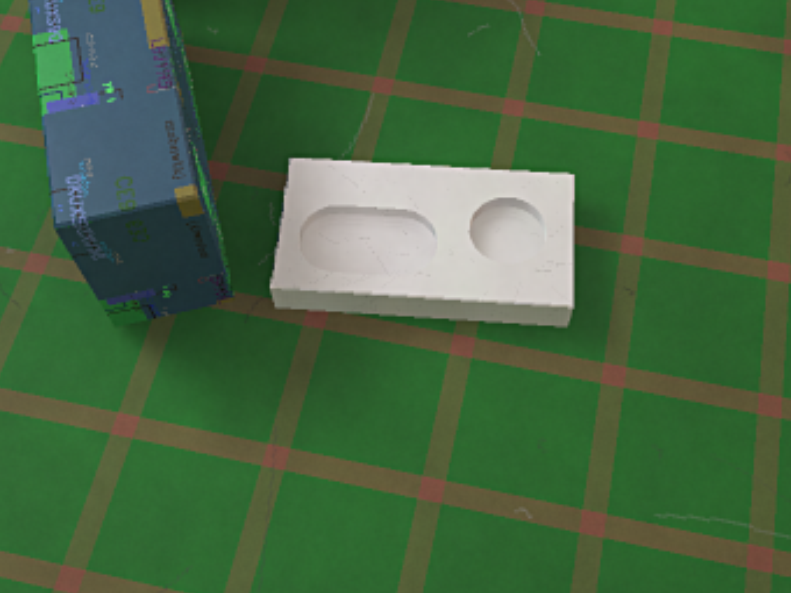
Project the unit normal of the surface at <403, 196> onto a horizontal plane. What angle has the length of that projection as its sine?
~1°
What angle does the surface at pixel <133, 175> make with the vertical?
~90°
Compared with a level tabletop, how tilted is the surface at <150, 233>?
~90°
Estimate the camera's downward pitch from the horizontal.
~62°
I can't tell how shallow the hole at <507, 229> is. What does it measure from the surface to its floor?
~0.5 cm
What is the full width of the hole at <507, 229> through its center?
~2.3 cm
